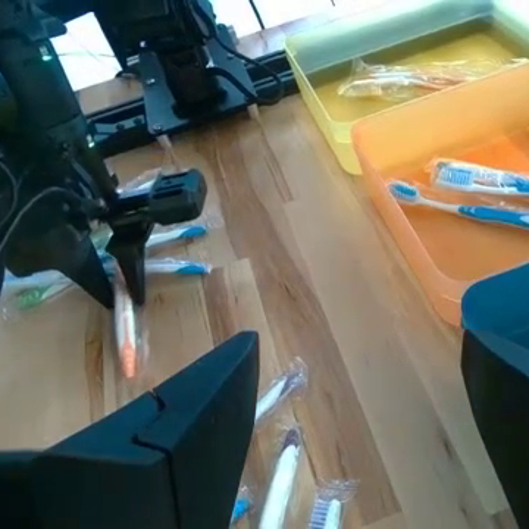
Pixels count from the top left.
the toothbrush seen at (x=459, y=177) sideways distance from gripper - 102 mm to the right
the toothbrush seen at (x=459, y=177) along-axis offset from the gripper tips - 303 mm
